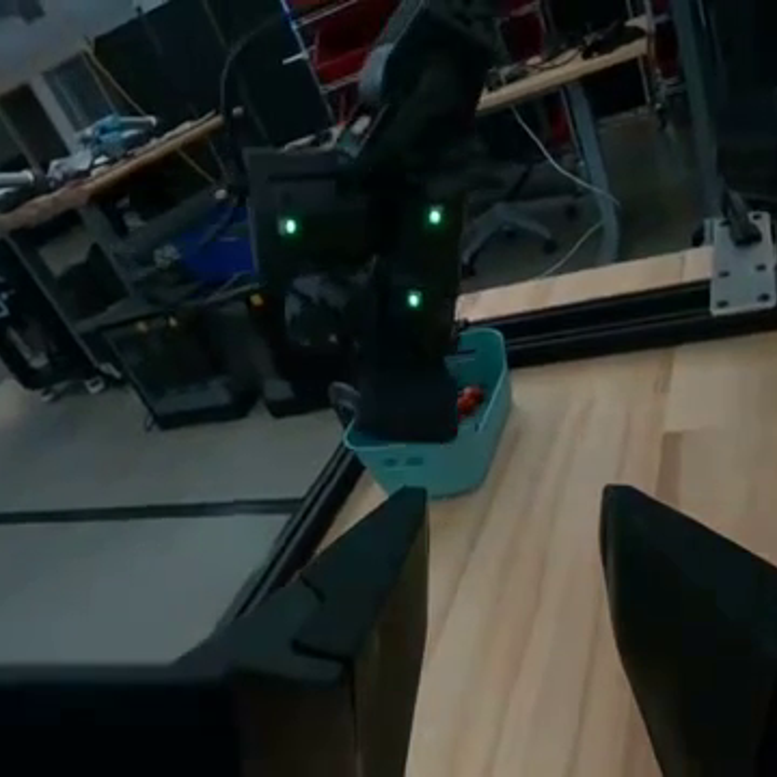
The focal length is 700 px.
**Question:** my fingertips and the teal bin at (443, 467), less than 910 millimetres apart?
1. No
2. Yes
**Answer:** 2

